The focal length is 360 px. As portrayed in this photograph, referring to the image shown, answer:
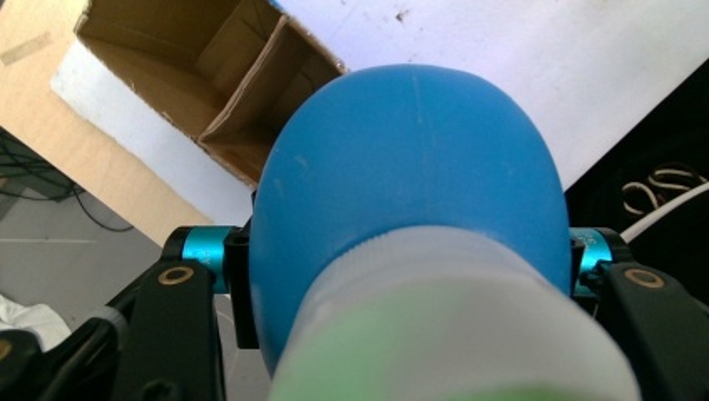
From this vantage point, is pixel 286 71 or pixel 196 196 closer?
pixel 286 71

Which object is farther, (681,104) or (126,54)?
(681,104)

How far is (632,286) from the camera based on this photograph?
0.081 m

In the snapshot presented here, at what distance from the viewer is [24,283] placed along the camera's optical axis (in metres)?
1.255

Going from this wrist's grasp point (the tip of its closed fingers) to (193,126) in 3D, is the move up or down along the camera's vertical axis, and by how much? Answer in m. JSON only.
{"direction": "up", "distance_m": 0.059}

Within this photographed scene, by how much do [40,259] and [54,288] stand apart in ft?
0.358

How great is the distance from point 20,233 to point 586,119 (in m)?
1.607

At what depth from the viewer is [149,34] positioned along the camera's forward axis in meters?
0.294

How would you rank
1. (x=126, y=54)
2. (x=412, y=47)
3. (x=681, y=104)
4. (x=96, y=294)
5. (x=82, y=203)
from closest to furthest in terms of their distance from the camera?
(x=126, y=54)
(x=412, y=47)
(x=681, y=104)
(x=82, y=203)
(x=96, y=294)

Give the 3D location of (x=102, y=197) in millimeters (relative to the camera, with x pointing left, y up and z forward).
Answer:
(297, 3, 424)

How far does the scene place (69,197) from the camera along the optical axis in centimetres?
116.9

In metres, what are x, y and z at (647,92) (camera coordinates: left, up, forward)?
(-0.299, 0.110, 0.367)

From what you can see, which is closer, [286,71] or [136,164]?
[286,71]

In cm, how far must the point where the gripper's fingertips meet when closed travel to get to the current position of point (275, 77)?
21.7

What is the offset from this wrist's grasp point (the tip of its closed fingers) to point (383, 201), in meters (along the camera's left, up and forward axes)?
(0.003, 0.007, -0.033)

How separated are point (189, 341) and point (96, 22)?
0.271 metres

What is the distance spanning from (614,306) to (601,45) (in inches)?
14.90

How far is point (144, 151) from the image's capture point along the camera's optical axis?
0.405 m

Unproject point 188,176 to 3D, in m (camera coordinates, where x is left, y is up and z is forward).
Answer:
(0.189, 0.028, 0.410)

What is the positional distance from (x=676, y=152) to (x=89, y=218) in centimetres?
148.4

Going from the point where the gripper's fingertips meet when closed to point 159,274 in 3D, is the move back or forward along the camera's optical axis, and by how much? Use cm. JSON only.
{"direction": "back", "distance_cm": 2.8}

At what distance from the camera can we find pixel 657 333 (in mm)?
69

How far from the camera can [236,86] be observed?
1.231 ft

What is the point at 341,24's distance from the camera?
0.360m

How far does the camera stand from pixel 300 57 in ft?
1.040

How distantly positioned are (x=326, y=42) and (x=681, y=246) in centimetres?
49.2

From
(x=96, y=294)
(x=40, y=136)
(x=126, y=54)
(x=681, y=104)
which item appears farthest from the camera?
(x=96, y=294)
